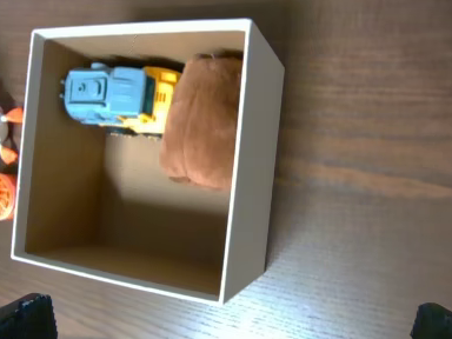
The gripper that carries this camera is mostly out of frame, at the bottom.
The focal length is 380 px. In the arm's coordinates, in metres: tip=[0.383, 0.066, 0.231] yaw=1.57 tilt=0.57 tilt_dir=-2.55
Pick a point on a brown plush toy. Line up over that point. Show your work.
Brown plush toy: at (195, 159)
Going straight down, the gripper lands at: (328, 239)
Offset right in the image ≈ -0.083 m
Offset up in the image ≈ 0.062 m
Image right, in the arm's axes = (cos(yaw), sin(yaw)) = (cos(1.57), sin(1.57)) = (0.001, 1.000)
Image up, in the arm's axes = (-sin(yaw), cos(yaw)) = (-1.000, 0.001)
Move = offset right · image right + offset up · image up = -0.083 · (0.001, 1.000) + 0.062 · (-1.000, 0.001) = (-0.062, -0.083) m
New position = tip + move = (0.383, 0.066) + (-0.062, -0.083) = (0.321, -0.017) m
Distance to move = √((-0.062)² + (-0.083)²) = 0.104 m
Lined up before moving (within 0.02 m)? 0.104 ≥ 0.02, so no
